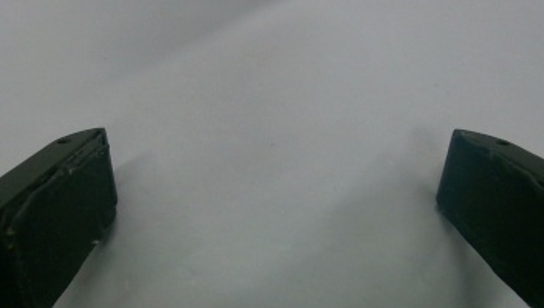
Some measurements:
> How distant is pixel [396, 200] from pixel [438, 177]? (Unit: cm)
1.7 centimetres.
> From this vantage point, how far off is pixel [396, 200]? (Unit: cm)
10.6 centimetres.
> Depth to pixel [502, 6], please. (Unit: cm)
13.7 centimetres.
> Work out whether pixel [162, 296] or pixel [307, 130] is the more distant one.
Pixel [307, 130].
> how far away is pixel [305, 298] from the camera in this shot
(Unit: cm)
9.4 centimetres.
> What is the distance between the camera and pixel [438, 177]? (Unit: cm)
11.0 centimetres.
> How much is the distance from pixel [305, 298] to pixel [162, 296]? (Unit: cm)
4.0 centimetres.
